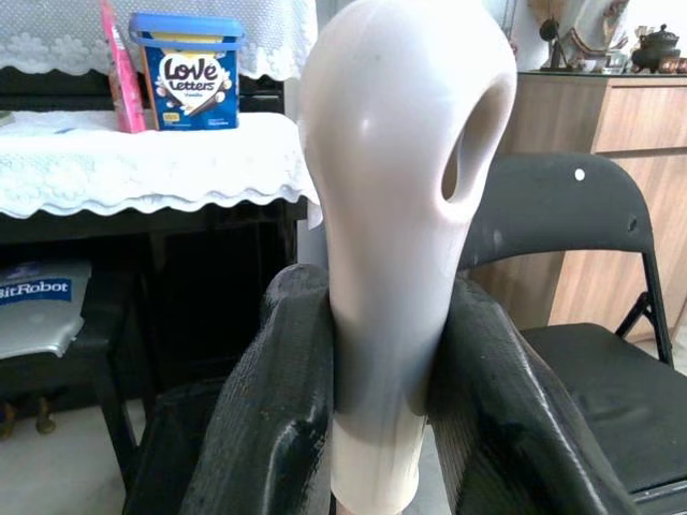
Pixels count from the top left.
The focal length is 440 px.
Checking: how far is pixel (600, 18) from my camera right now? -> The depth is 125.4cm.
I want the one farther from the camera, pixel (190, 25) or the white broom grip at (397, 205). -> I think pixel (190, 25).
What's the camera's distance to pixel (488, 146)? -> 6.4cm, roughly.
